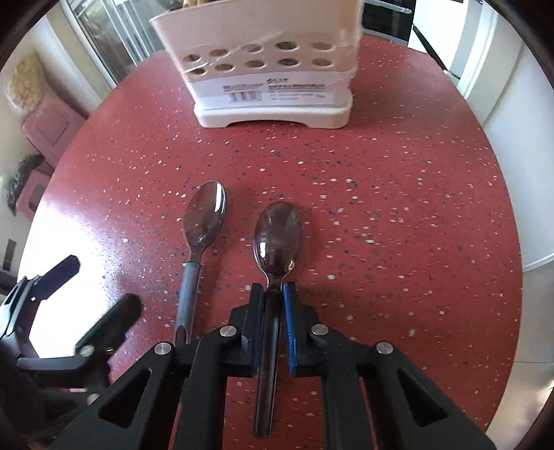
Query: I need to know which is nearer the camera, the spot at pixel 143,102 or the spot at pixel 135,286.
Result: The spot at pixel 135,286
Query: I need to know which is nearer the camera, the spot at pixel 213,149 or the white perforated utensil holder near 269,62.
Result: The white perforated utensil holder near 269,62
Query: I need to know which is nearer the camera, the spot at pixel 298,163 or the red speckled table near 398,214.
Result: The red speckled table near 398,214
